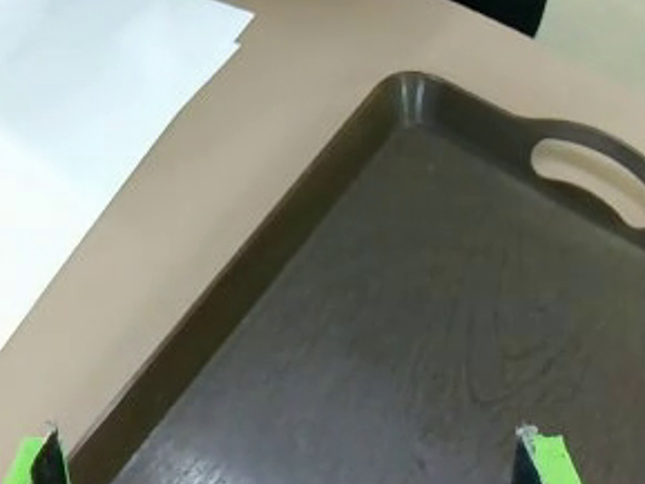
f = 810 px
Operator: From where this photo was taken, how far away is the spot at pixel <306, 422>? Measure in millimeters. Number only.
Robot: 423
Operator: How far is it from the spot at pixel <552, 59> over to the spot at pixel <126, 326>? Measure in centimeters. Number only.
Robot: 33
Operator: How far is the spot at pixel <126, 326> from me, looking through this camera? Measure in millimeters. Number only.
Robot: 461
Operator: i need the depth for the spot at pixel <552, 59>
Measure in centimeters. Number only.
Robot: 53
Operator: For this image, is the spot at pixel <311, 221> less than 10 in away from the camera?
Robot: no
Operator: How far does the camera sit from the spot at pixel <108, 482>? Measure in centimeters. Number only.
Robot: 41
